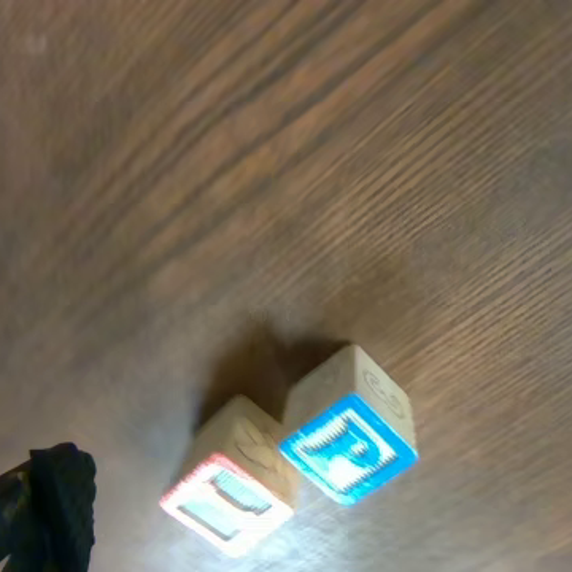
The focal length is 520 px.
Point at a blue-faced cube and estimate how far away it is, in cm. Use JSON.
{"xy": [350, 447], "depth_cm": 14.7}
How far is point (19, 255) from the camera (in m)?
0.161
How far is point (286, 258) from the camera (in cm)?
15.8
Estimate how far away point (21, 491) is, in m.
0.075
